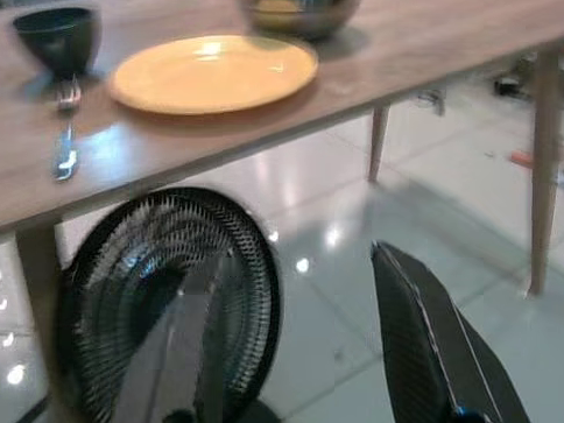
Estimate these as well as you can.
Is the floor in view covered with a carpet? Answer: No, it's tiled.
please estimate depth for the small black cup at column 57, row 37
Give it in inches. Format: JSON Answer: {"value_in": 17.5}
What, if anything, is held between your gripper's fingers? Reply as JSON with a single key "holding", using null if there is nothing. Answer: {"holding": null}
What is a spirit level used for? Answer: It is used to check whether a surface is perfectly horizontal or vertical.
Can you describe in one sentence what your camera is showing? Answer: A wooden table set with a yellow plate, a dark cup, a bowl and some cutlery stands on a shiny tiled floor, with a round black mesh object, likely a fan, below the tabletop and two dark gripper fingers in front.
